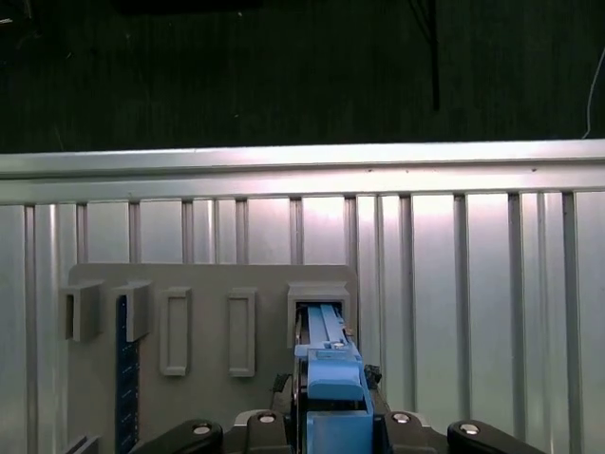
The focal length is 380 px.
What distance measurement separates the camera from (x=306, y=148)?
27.6cm

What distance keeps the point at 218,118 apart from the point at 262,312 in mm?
945

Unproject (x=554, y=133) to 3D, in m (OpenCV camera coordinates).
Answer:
(0.744, -0.277, 1.100)

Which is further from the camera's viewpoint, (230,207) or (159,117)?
(159,117)

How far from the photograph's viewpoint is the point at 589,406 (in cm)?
26.7

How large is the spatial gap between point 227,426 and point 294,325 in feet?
0.32

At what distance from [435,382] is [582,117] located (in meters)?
1.19

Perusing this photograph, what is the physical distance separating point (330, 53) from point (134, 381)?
1.07m

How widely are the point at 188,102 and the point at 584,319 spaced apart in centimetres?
108.4

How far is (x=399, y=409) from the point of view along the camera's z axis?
0.27 meters

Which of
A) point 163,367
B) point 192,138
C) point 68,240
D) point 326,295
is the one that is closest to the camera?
point 326,295

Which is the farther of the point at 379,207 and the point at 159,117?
the point at 159,117

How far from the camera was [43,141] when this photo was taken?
43.76 inches

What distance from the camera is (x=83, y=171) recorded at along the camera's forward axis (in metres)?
0.28

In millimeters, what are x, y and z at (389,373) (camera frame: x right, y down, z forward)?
(63, 106, 270)

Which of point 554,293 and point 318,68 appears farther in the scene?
point 318,68

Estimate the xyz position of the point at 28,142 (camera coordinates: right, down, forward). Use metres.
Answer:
(-0.819, -0.251, 1.113)

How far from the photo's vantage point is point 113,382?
26.3 cm

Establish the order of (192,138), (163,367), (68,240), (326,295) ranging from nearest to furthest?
(326,295) < (163,367) < (68,240) < (192,138)

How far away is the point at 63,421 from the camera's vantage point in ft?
0.89

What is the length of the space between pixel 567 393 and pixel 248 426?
272 millimetres

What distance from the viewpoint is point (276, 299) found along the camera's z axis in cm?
26.2

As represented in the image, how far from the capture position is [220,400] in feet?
0.85
